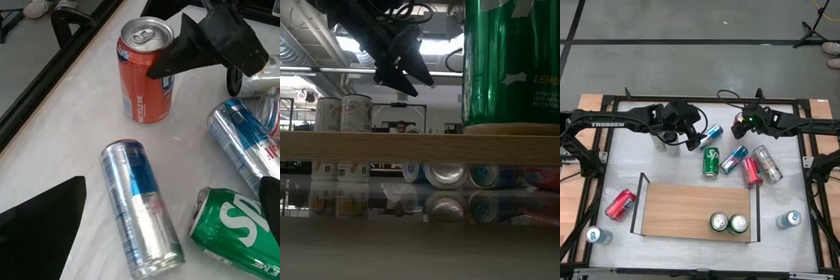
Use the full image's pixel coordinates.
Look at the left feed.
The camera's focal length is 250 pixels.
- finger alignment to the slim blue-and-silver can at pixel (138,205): 1.9 cm to the left, 8.1 cm down
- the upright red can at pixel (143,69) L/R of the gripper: left
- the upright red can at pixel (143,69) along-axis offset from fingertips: 16.7 cm
